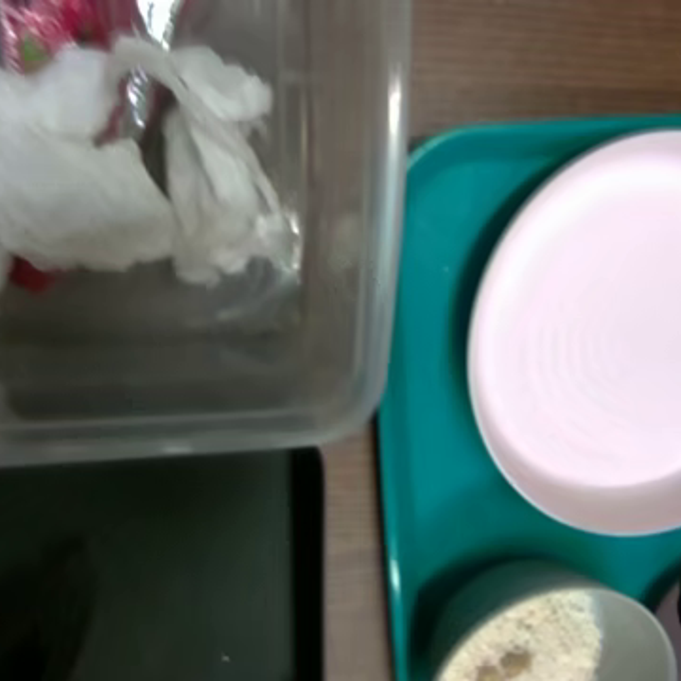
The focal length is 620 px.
Question: My fingers vs the plate at x=649, y=337: how far apart, left to right in inches?
Answer: right: 4.9

Question: What is the remaining forward travel for the fingers to reach the plate at x=649, y=337 in inches?
Answer: 7.7

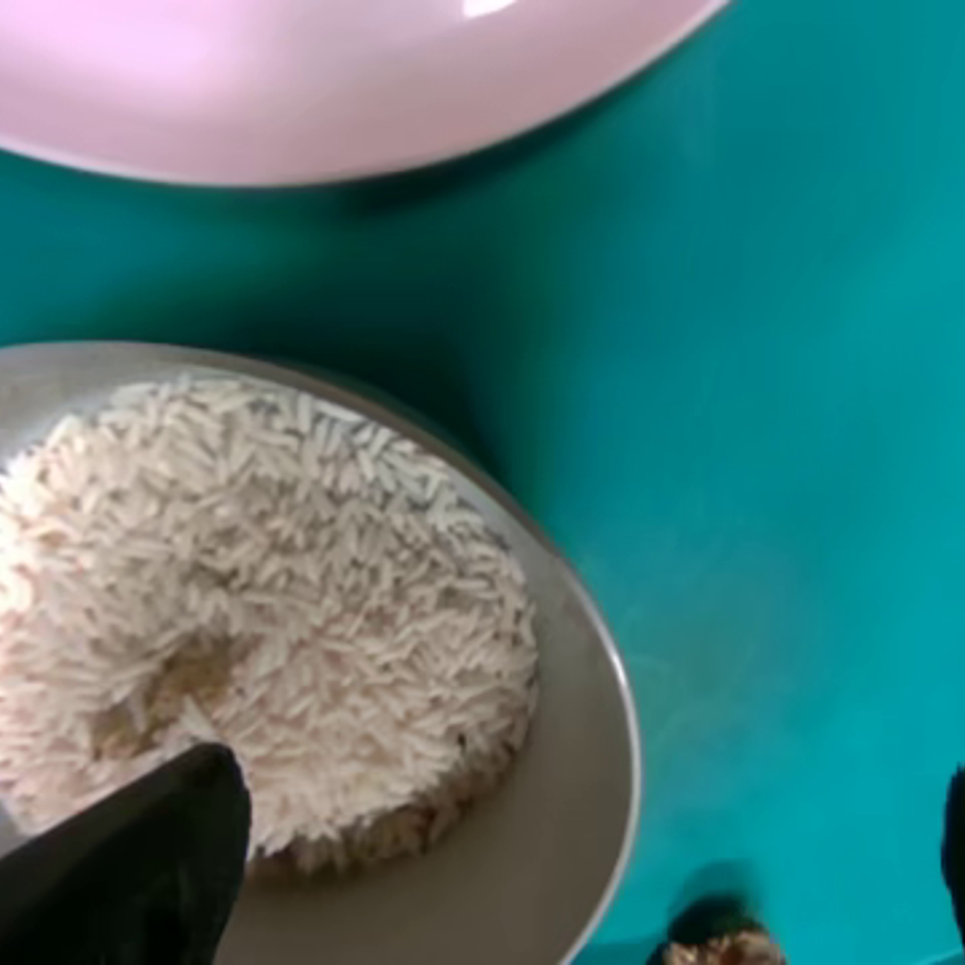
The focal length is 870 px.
Question: My fingers vs the plate at x=197, y=92: how far apart, left to right in inches?
Answer: left: 2.1

Question: What is the remaining forward travel for the fingers to reach the plate at x=197, y=92 in inches?
Answer: 2.2

